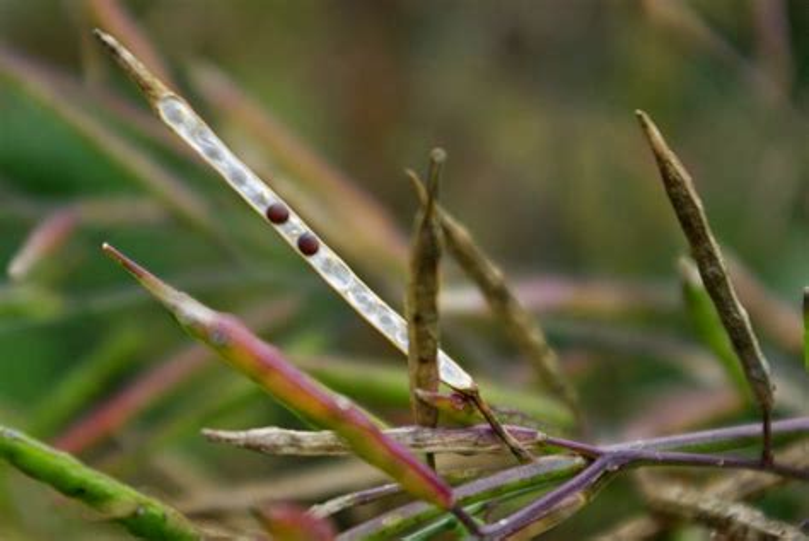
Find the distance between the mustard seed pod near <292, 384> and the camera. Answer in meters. 0.172 meters
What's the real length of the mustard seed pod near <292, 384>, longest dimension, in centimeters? 3.7 centimeters
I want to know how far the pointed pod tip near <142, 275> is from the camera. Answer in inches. 6.9 inches
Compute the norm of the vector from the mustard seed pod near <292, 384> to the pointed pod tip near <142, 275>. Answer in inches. 0.7 inches
